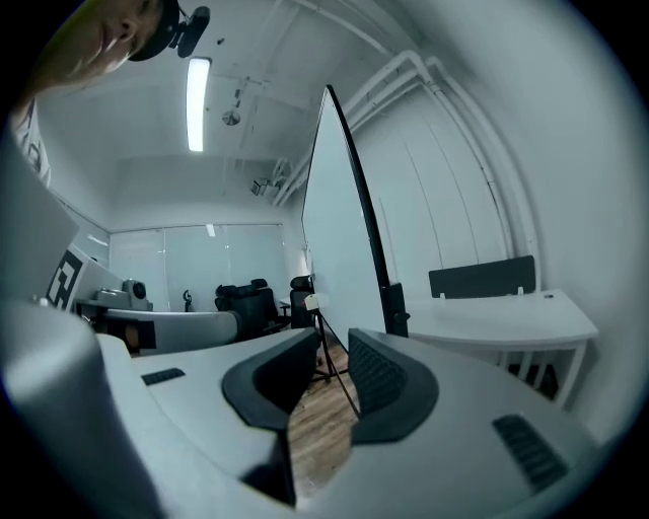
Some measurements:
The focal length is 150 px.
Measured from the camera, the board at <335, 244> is 1.7 ft away.
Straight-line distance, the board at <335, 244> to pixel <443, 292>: 3.6 ft.
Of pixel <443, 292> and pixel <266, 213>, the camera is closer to pixel <443, 292>.
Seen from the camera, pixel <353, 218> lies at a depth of 1.1 ft.
